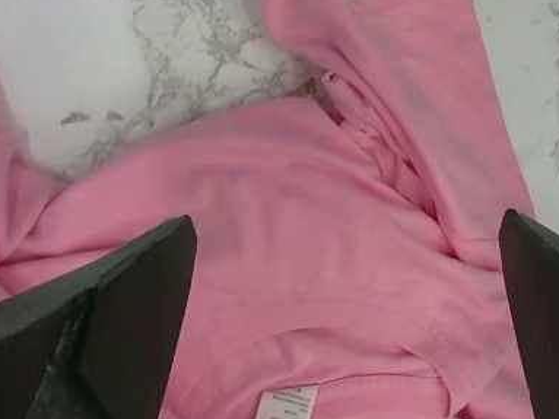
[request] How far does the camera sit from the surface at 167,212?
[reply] 31.4 centimetres
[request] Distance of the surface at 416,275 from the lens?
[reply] 33.8 centimetres
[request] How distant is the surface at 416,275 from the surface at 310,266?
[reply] 6.5 centimetres
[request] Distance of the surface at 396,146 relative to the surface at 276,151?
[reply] 7.2 centimetres
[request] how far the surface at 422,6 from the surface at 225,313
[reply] 22.6 centimetres
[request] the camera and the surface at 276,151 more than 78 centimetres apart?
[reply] no
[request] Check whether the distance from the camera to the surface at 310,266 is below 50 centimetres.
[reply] yes
